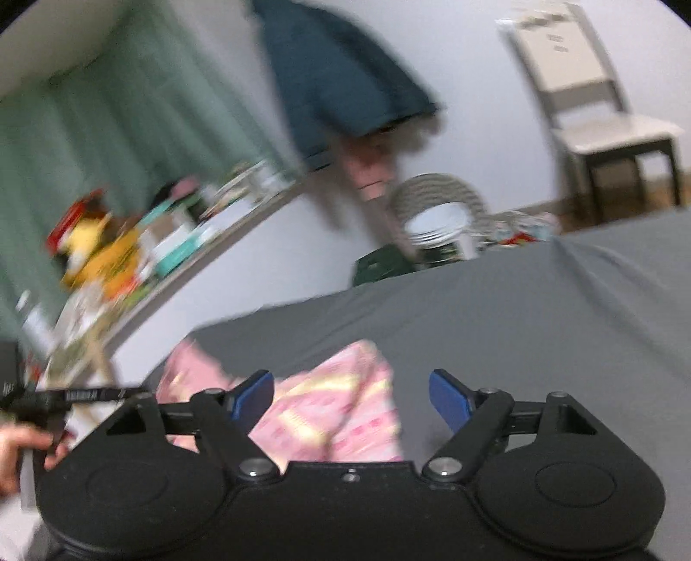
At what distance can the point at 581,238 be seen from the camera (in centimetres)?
27.5

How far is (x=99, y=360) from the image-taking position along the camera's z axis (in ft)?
1.810

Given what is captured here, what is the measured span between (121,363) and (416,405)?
2.369 feet

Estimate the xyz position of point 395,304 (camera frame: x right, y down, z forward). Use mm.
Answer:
(49, 4, 369)

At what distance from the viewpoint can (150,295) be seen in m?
0.704

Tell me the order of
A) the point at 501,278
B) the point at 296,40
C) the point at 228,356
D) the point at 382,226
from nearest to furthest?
the point at 501,278 < the point at 228,356 < the point at 296,40 < the point at 382,226

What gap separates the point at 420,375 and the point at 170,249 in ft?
2.823

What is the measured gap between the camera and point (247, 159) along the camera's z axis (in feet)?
3.586

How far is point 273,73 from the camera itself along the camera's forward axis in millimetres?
878

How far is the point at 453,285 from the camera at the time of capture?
33.9 cm

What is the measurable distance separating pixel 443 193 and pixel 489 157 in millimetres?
276

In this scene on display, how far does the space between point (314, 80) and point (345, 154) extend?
31.7 centimetres

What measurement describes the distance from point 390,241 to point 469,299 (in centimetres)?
135.5

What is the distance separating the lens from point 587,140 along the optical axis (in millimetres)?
680

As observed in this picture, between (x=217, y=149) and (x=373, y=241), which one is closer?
(x=217, y=149)

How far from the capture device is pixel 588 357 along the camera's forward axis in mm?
179

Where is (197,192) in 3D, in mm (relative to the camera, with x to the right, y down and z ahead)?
(-704, -489, 1275)

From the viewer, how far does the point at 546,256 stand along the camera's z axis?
11.23 inches

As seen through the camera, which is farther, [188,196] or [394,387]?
[188,196]

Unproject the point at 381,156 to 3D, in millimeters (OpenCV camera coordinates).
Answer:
(109, -560, 1167)

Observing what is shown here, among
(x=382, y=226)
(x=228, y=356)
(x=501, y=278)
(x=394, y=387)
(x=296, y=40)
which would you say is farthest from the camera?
(x=382, y=226)

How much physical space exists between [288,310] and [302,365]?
169 mm

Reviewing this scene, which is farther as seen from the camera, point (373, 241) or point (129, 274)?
point (373, 241)
